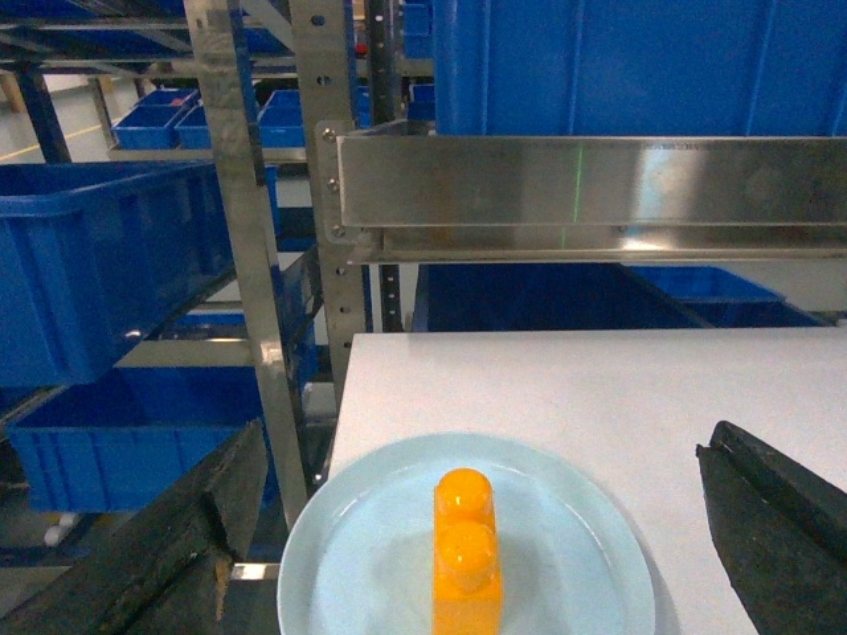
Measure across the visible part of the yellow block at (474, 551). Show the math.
Real size ≈ 2.9 cm
Endpoints: (433, 551), (498, 552)
Size in pixels = sqrt((498 - 433)^2 + (552 - 551)^2) = 65 px
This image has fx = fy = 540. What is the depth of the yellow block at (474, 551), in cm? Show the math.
Distance = focal length * real size / size in pixels = 540 * 2.9 / 65 = 24.1 cm
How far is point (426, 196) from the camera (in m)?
0.412
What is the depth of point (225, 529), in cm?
8.5
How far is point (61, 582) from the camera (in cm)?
6.6
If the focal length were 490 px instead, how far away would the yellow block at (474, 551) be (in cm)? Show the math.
Distance = focal length * real size / size in pixels = 490 * 2.9 / 65 = 21.9 cm
